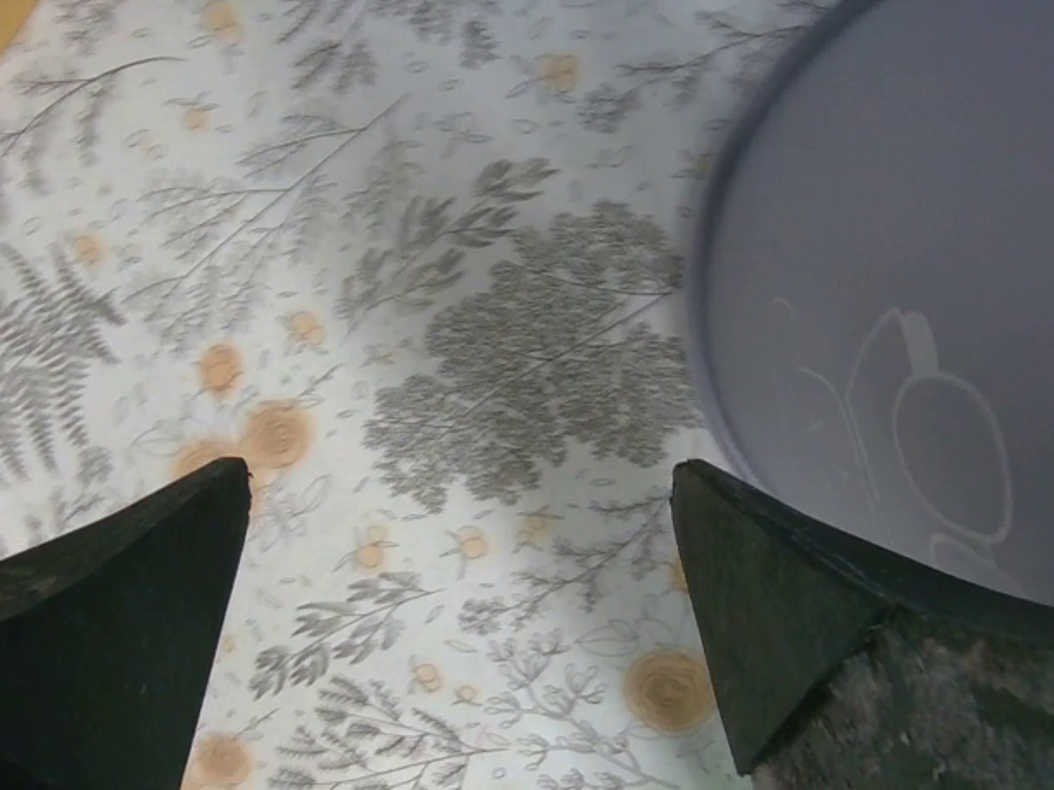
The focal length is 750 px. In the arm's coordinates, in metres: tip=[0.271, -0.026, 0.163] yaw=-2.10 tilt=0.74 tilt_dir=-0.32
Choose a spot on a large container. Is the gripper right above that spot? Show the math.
Large container: at (941, 263)
Where the gripper would land: (537, 369)
Error right in the picture: about 0.148 m
Error up in the picture: about 0.042 m
Picture right, in the arm's axes = (cos(yaw), sin(yaw)) = (cos(-2.10), sin(-2.10)) = (-0.505, -0.863)
Picture up, in the arm's axes = (-sin(yaw), cos(yaw)) = (0.863, -0.505)
Move = error right * picture right + error up * picture up = 0.148 * (-0.505, -0.863) + 0.042 * (0.863, -0.505) = (-0.038, -0.149) m
Target = tip + move = (0.271, -0.026) + (-0.038, -0.149) = (0.233, -0.175) m
Length of the move = sqrt((-0.038)^2 + (-0.149)^2) = 0.154 m
Lined up (within 0.02 m)? 0.154 >= 0.02, so no
